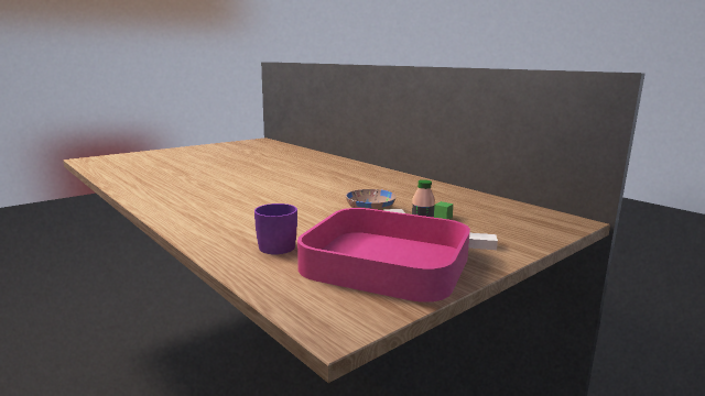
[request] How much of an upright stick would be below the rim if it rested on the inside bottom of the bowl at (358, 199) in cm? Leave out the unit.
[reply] 4.1
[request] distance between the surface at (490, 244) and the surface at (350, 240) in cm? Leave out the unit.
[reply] 29.8
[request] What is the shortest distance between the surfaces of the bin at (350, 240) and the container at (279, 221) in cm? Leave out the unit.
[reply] 4.3
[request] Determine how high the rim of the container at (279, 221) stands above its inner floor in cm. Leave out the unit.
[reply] 7.9
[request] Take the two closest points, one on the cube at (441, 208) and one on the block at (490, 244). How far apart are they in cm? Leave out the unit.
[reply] 13.7
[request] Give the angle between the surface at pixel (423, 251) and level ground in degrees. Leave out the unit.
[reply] 0
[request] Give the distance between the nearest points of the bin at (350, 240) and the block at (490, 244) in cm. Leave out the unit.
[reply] 1.1
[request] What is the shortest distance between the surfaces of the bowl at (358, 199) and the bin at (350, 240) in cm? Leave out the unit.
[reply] 9.6
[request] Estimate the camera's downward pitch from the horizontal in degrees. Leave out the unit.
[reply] 16
